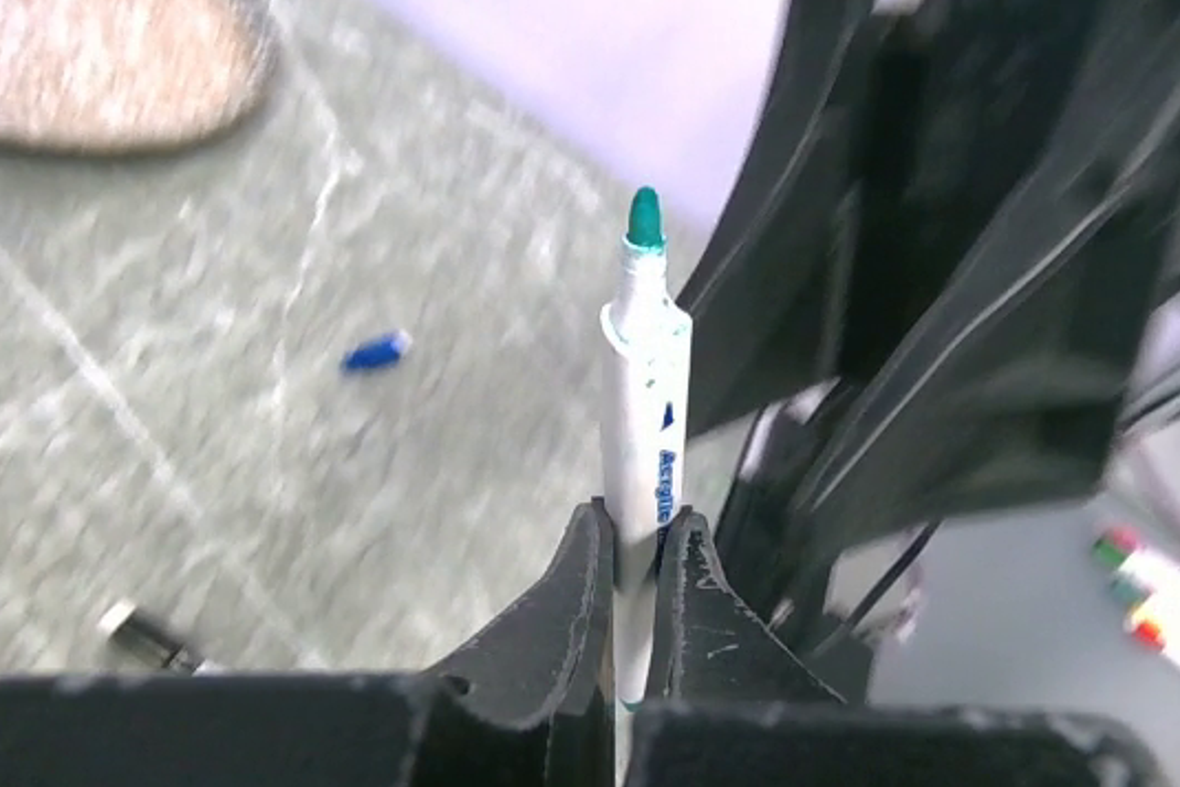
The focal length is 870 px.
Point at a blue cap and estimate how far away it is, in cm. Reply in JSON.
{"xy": [378, 351], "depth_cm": 47.3}
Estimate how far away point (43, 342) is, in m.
0.389
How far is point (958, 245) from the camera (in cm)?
19.3
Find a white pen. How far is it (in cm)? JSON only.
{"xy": [647, 400], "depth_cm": 11.8}
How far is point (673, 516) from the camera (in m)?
0.134
